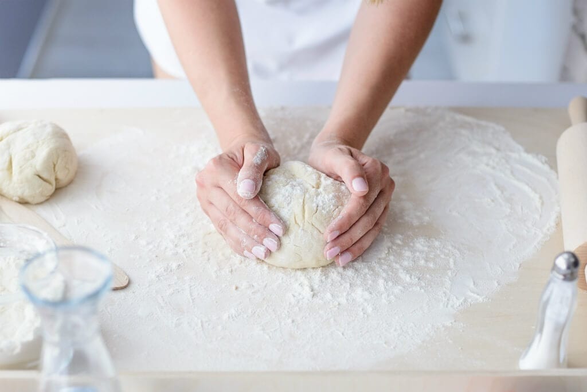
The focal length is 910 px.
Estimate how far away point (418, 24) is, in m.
1.24
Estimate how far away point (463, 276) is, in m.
1.07
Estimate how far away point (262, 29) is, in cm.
145.2
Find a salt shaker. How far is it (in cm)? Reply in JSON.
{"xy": [554, 316], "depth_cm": 86.5}
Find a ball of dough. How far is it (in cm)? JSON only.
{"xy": [301, 212], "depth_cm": 105.9}
